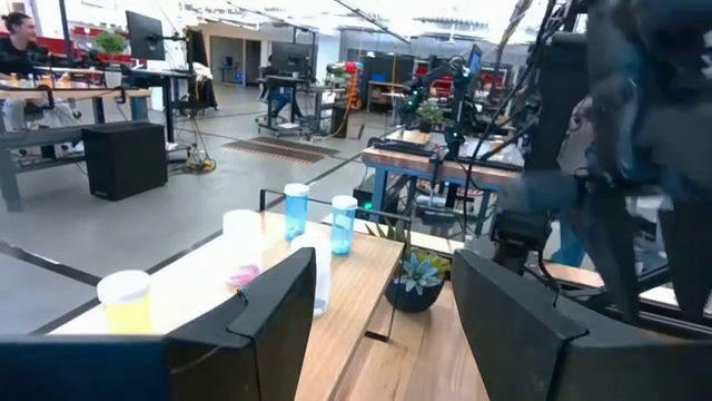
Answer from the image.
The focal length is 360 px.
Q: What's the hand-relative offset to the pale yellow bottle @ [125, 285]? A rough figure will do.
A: 15 centimeters left, 6 centimeters down, 9 centimeters forward
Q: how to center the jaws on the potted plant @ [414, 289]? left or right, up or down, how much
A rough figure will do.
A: 7 centimeters right, 23 centimeters down
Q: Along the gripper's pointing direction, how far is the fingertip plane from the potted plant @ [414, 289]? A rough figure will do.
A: 34 centimeters
